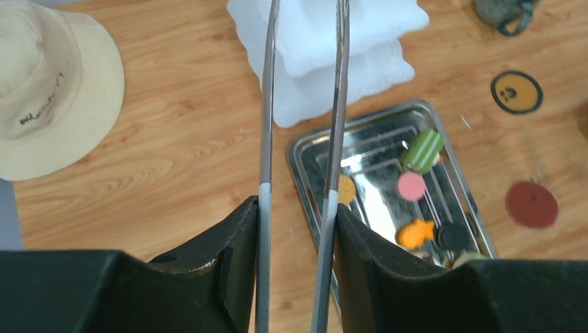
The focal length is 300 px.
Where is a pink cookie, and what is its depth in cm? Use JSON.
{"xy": [411, 186], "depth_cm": 47.4}
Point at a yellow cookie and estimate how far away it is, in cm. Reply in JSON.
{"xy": [346, 182], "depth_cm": 47.0}
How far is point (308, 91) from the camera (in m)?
0.481
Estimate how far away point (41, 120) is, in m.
0.421
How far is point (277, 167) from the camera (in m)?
0.479
